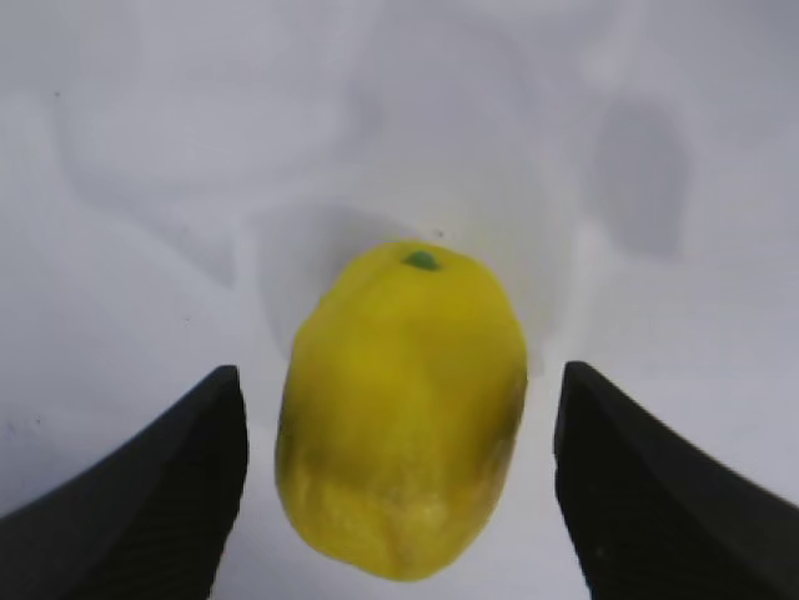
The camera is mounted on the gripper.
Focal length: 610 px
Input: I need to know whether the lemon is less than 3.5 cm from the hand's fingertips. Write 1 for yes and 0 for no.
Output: 1
